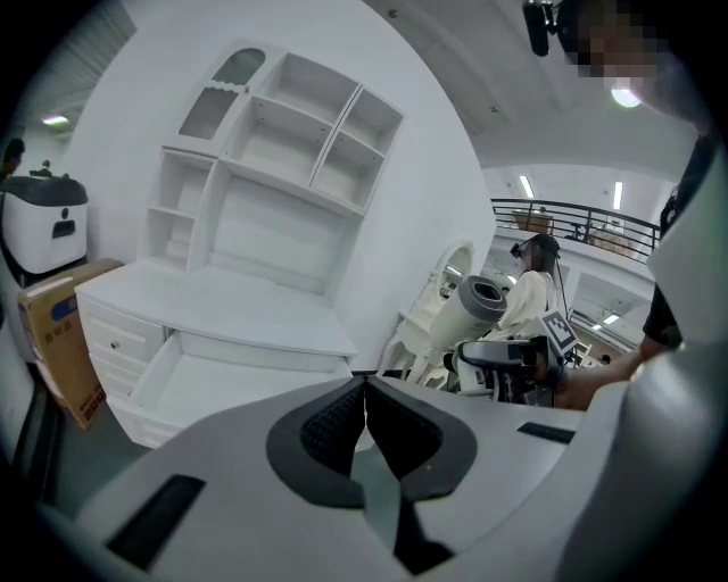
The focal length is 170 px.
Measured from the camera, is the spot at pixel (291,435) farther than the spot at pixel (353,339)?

no

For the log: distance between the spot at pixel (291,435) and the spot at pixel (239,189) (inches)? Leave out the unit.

42.2

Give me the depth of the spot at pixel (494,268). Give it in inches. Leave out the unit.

161.2

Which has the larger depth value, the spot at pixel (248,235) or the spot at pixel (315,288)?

spot at pixel (315,288)

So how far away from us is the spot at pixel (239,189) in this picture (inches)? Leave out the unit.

27.6

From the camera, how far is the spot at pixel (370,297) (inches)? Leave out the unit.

49.0

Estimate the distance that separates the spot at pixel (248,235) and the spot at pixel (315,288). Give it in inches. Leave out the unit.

19.4

